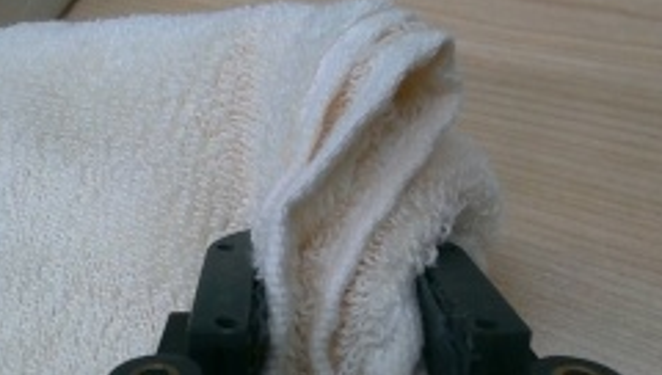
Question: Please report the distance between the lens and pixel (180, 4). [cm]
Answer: 23 centimetres

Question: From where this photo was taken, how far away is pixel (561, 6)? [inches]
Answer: 7 inches

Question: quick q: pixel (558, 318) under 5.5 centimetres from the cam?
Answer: no

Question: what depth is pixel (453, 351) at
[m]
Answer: 0.07 metres

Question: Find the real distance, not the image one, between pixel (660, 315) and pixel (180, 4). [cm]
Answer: 19 centimetres

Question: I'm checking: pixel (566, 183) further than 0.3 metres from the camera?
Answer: no

